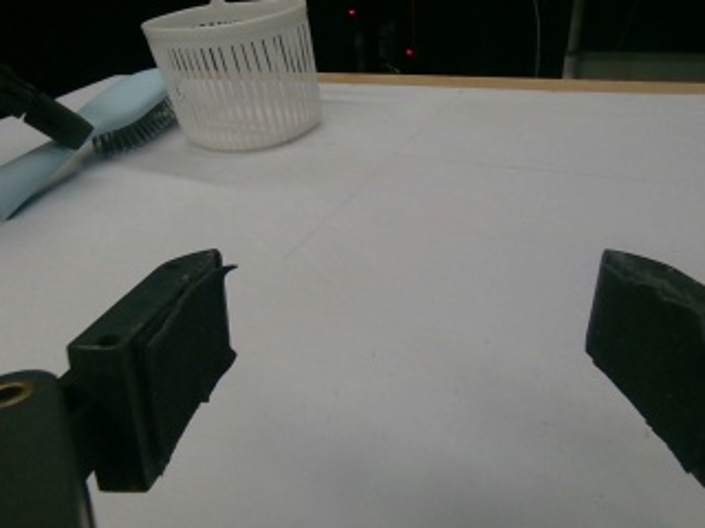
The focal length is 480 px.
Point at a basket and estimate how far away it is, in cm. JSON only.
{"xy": [232, 49], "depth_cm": 32.6}
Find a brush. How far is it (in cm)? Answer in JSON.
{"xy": [128, 113], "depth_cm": 39.9}
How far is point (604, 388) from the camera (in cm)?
16.8
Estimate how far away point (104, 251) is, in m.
0.28
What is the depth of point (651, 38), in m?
1.42
